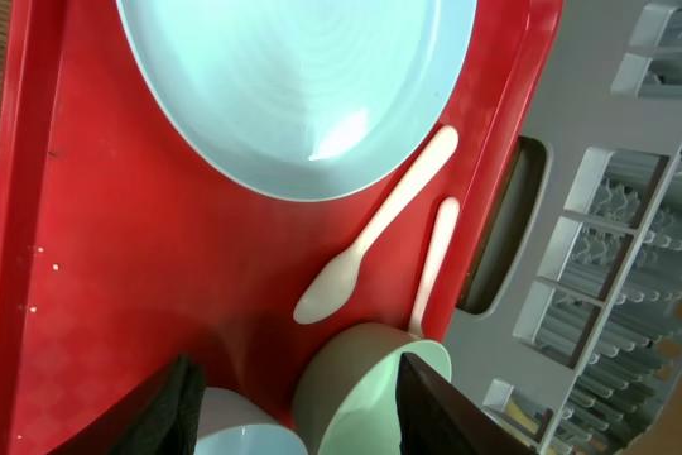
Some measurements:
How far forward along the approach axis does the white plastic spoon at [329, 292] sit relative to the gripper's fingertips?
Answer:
5.2 inches forward.
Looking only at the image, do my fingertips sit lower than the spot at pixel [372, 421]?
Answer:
No.
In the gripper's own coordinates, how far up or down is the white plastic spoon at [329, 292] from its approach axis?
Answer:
Go 2.7 inches down.
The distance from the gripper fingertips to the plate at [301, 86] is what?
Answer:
Approximately 5.7 inches.
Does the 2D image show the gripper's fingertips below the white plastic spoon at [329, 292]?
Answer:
Yes.
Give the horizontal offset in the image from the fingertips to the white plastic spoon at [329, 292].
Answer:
0.7 inches to the right or so.
